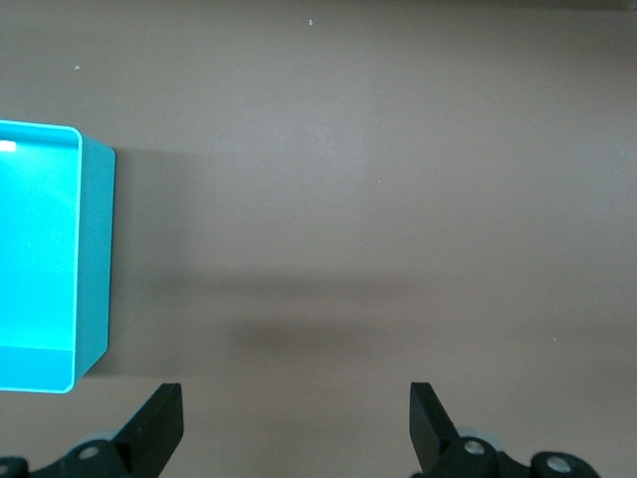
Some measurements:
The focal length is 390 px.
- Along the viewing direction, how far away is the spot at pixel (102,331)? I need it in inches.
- Depth: 21.2 in.
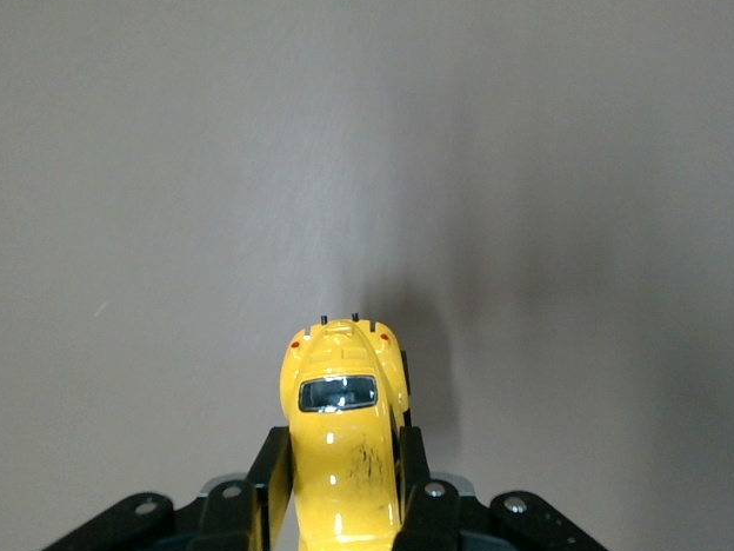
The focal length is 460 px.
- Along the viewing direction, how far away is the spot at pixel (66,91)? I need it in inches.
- Depth: 10.1 in.
